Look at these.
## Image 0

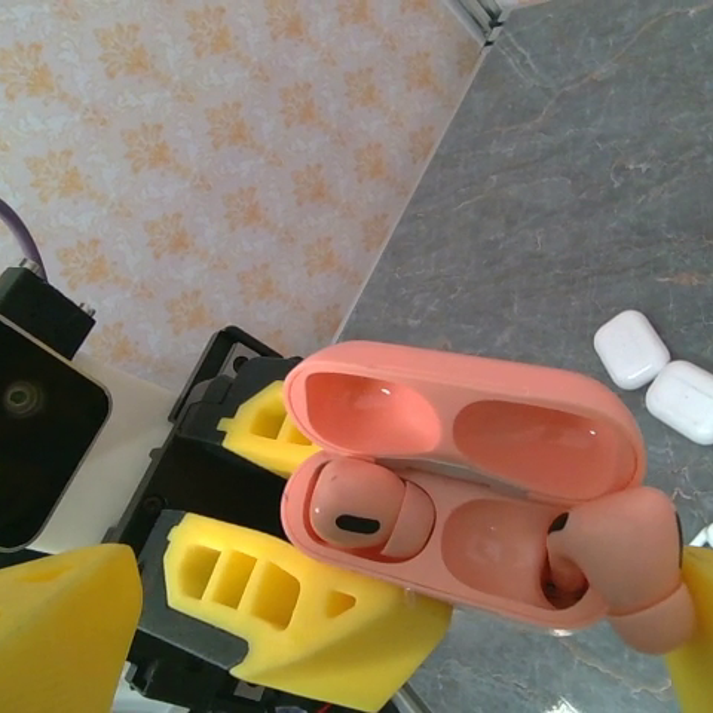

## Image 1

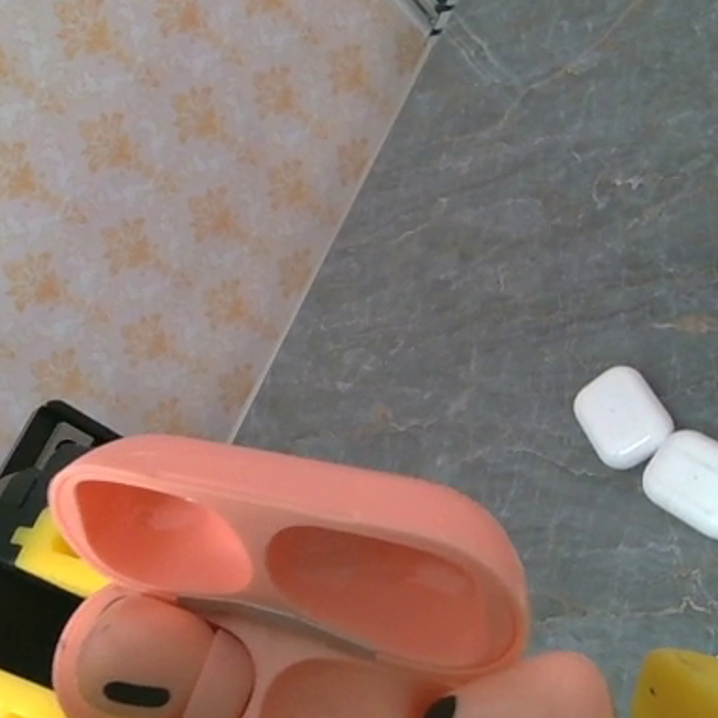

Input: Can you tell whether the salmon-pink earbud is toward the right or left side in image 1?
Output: Left.
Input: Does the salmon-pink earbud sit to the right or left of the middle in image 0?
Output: Right.
